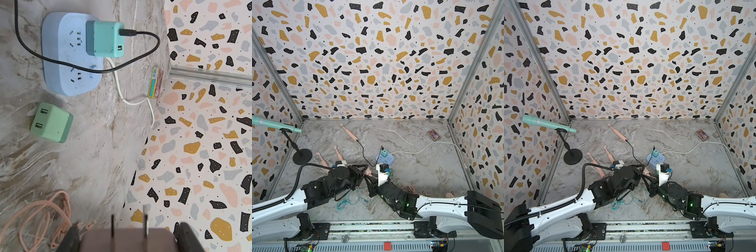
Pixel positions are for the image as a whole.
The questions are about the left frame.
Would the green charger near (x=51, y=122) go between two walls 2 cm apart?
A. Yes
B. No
B
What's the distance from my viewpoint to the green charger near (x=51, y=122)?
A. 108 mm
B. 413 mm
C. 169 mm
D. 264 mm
D
